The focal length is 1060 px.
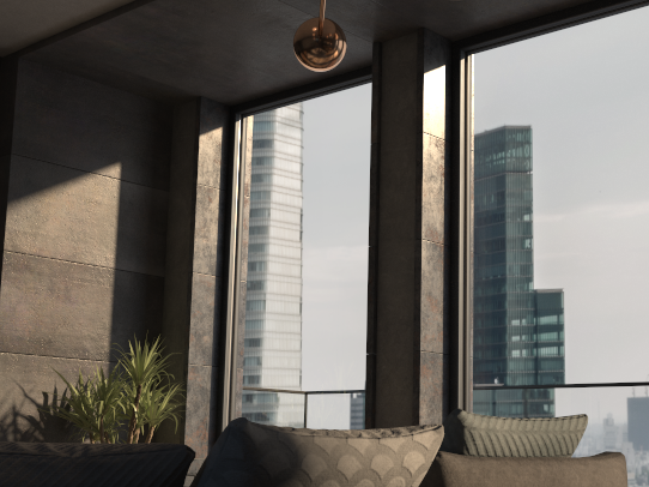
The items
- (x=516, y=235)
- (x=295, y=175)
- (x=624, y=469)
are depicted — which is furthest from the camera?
(x=295, y=175)

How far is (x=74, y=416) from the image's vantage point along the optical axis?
6548mm

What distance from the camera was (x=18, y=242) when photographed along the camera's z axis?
6455mm

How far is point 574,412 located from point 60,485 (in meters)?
4.01

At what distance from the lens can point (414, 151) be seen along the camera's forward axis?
5848 millimetres

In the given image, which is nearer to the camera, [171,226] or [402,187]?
[402,187]

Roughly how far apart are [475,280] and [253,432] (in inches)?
168

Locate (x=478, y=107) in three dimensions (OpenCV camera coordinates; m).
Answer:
(0.87, -0.76, 5.93)

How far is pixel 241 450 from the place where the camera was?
1.57 meters

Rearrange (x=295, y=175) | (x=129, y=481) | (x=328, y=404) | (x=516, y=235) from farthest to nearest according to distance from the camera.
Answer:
(x=295, y=175), (x=328, y=404), (x=516, y=235), (x=129, y=481)

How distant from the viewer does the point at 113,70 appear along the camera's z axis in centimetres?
677

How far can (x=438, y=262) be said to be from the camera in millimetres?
5766

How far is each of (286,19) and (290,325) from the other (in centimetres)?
193

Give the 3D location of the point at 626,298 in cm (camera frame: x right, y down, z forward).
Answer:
(148, 27, 510)

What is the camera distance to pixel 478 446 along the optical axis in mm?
2245

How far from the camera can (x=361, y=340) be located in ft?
20.5

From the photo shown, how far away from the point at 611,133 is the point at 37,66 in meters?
3.56

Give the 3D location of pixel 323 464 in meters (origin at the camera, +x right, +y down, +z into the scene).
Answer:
(0.00, 0.35, 1.68)

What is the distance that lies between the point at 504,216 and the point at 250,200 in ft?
6.80

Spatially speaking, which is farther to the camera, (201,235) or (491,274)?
(201,235)

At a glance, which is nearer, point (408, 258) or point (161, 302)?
point (408, 258)

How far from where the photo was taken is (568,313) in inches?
209

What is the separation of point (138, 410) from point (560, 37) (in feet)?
10.5
